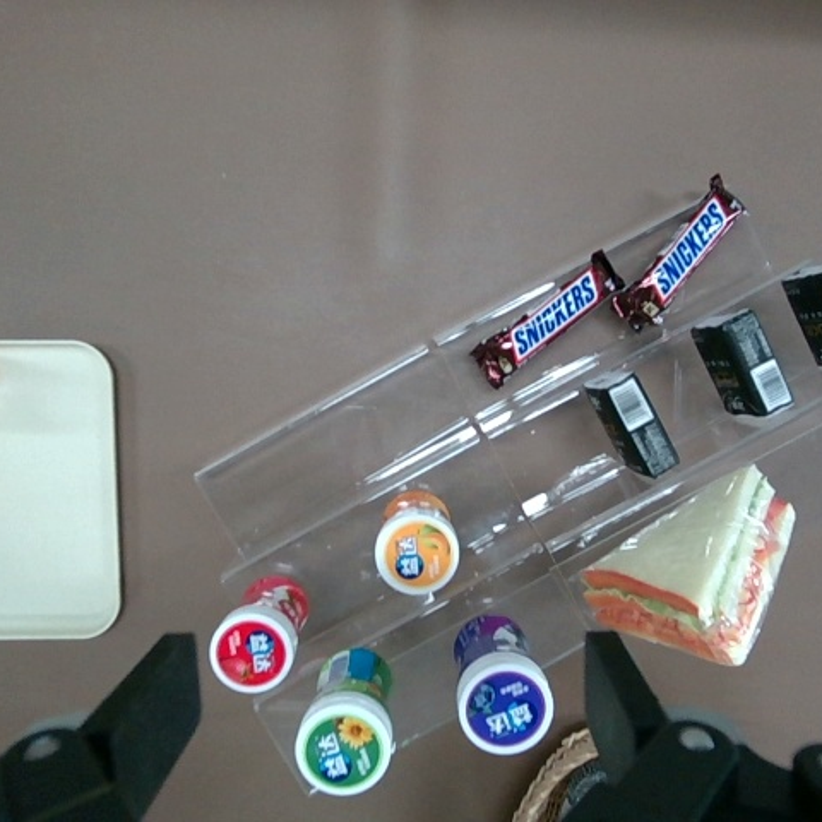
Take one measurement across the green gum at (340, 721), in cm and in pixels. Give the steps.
Actual size ≈ 5.2 cm
Edge pixels: (300, 721), (391, 721)
Size in the image = 391 − 300 = 91 px
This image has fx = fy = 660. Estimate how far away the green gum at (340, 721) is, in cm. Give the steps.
Distance = focal length × actual size / size in the image = 660 × 5.2 / 91 = 37.7 cm
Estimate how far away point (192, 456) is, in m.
0.59
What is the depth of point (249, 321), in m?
0.58
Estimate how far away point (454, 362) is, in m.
0.59
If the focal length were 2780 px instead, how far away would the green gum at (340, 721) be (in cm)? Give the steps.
Distance = focal length × actual size / size in the image = 2780 × 5.2 / 91 = 158.9 cm
